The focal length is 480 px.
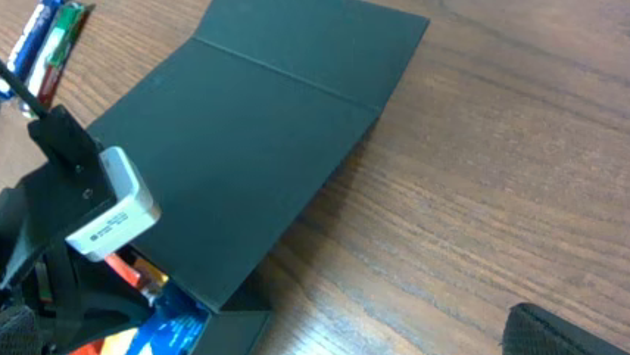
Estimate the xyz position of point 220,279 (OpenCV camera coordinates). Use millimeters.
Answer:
(-58, 62, 289)

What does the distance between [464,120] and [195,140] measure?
19.5cm

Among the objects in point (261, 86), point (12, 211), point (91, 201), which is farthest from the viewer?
point (261, 86)

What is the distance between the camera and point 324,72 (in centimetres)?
38.2

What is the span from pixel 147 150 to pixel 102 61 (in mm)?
181

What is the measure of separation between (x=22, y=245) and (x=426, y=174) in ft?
0.815

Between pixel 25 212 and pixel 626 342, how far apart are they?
323 millimetres

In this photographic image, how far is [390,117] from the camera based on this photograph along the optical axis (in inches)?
13.94

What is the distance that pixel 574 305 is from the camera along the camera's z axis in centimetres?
29.0

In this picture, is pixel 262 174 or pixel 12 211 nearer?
pixel 12 211

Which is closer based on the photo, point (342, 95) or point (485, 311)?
point (485, 311)

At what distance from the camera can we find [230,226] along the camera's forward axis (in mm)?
312

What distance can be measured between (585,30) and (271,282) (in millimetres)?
270

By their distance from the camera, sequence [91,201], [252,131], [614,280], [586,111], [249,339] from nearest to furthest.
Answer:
[91,201], [614,280], [586,111], [249,339], [252,131]

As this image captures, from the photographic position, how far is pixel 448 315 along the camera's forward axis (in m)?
0.312

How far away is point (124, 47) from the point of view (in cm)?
47.1

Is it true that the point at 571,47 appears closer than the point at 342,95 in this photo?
Yes

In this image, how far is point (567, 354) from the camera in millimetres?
80

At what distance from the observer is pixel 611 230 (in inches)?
11.51

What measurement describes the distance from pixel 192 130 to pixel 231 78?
6.1 centimetres

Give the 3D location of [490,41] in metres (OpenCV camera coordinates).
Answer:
(0.120, -0.094, 0.341)

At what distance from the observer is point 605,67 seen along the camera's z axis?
12.30 inches

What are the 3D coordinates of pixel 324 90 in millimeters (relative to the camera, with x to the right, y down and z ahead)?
(7, -68, 378)
